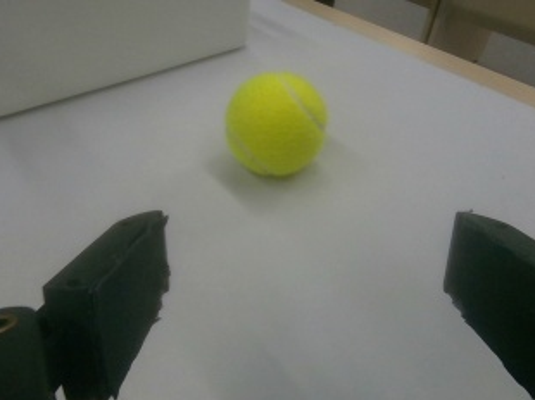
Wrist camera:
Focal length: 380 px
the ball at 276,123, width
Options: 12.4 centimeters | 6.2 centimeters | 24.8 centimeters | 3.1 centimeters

6.2 centimeters

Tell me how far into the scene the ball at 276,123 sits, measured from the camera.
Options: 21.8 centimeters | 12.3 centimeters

21.8 centimeters

